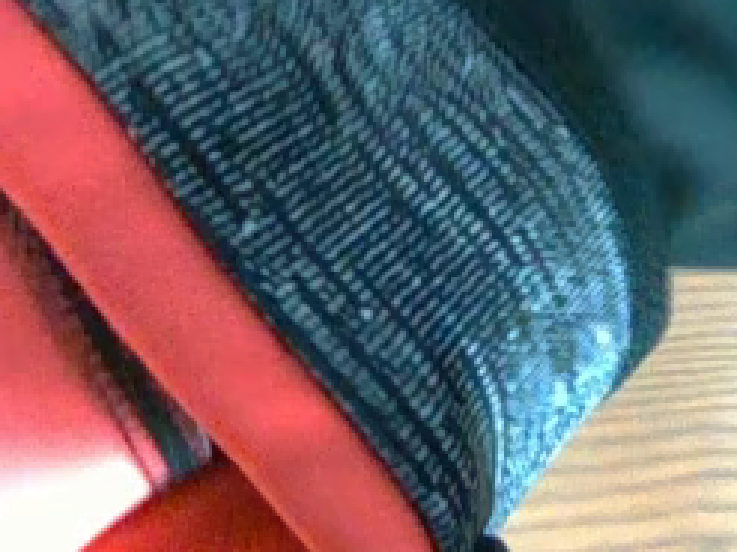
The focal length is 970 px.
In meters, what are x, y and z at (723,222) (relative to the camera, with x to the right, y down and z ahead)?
(0.089, -0.013, 0.238)

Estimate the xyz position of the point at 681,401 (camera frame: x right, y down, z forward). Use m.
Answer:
(0.085, 0.034, 0.260)

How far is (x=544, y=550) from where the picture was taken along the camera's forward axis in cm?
26.0

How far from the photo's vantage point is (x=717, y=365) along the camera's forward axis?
10.22 inches

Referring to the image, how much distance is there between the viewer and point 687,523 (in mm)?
281

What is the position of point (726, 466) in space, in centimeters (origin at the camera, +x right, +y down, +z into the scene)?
(10.4, 5.5, 27.8)

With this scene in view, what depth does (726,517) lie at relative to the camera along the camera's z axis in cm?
28.7

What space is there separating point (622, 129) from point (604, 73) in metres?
0.014

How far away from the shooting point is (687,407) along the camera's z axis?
0.261 meters

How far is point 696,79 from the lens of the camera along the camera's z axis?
21.6cm

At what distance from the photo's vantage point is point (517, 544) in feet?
0.835

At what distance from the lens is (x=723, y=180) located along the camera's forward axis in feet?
0.743

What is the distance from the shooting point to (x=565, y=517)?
25.9 centimetres
